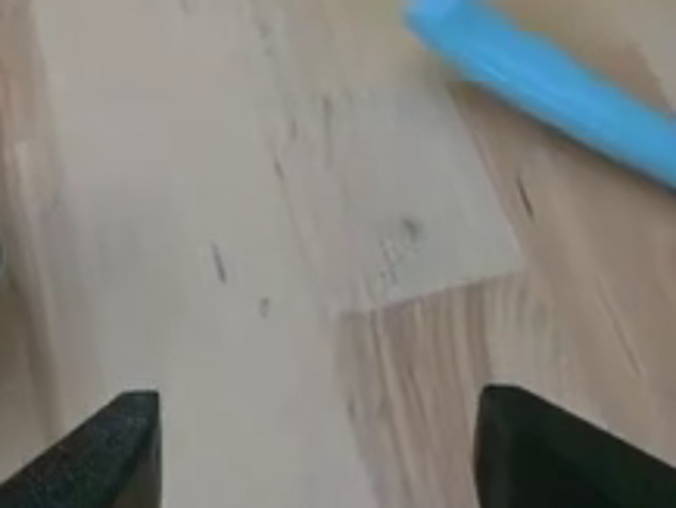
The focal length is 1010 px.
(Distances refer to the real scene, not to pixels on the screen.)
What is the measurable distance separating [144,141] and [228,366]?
0.196 ft

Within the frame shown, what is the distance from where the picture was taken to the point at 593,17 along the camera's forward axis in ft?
0.79

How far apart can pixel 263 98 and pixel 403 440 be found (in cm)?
8.7

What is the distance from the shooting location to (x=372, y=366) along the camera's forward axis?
0.19m

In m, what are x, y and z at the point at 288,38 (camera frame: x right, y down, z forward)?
(-0.013, -0.051, 0.240)

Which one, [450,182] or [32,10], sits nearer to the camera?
[450,182]

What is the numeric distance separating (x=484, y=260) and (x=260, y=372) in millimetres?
50

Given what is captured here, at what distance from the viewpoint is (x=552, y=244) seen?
20.7cm

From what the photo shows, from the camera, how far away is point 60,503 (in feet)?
0.25

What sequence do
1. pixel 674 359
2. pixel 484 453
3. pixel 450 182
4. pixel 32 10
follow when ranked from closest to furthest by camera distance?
1. pixel 484 453
2. pixel 674 359
3. pixel 450 182
4. pixel 32 10

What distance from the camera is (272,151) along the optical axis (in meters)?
0.22

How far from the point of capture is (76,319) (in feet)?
0.66

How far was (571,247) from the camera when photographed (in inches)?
8.14

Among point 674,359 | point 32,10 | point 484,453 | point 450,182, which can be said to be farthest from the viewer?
point 32,10

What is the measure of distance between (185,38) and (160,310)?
74 mm

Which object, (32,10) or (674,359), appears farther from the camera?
(32,10)

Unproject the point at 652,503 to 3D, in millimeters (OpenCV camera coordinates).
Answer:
(24, 19, 79)

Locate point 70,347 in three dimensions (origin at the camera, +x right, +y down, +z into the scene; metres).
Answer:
(-0.054, 0.019, 0.197)

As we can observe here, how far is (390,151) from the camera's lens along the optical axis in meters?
0.22

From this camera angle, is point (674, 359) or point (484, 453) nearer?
point (484, 453)

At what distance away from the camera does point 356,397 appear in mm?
191

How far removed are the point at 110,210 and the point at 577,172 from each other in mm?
99
